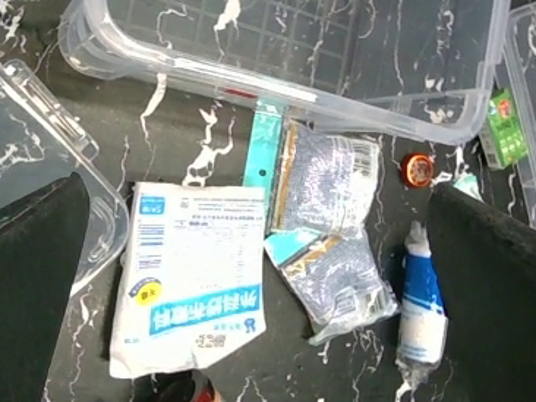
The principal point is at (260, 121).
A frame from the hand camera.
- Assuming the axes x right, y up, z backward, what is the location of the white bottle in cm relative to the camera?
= [11.5, -15.3, -40.6]
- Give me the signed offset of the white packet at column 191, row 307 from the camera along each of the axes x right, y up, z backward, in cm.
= [-4.2, -11.1, -34.4]
